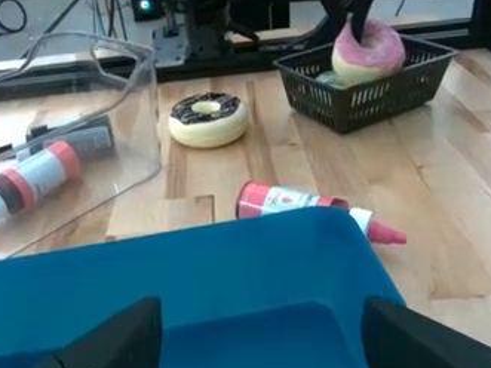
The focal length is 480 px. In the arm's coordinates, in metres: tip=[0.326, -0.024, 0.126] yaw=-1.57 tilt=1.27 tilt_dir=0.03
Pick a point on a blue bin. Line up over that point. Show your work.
Blue bin: pixel (232, 293)
Going straight down, the gripper lands: below the image
Offset right in the image ≈ -0.017 m
Offset up in the image ≈ 0.136 m
Image right, in the arm's axes = (cos(yaw), sin(yaw)) = (cos(-1.57), sin(-1.57)) = (0.001, -1.000)
Image up, in the arm's axes = (-sin(yaw), cos(yaw)) = (1.000, 0.001)
Move = offset right × image right + offset up × image up = -0.017 × (0.001, -1.000) + 0.136 × (1.000, 0.001) = (0.136, 0.017) m
Goal = tip + move = (0.326, -0.024) + (0.136, 0.017) = (0.462, -0.007) m
Length of the move = √(0.136² + 0.017²) = 0.137 m
Already lined up (within 0.02 m)? 0.137 ≥ 0.02, so no
